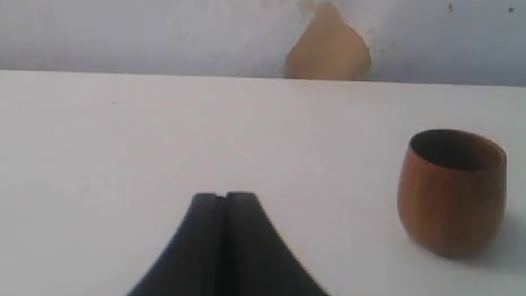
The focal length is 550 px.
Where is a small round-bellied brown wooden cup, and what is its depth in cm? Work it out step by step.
Position in the image: (450, 197)
Edge pixels: (446, 255), (458, 131)
Apparent size = √((458 - 446)² + (255 - 131)²) = 125 px
True size ≈ 9.2 cm
Distance from the camera = focal length × true size / apparent size = 550 × 9.2 / 125 = 40.5 cm
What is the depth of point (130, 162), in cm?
52.5
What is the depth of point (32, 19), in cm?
78.4
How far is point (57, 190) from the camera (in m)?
0.482
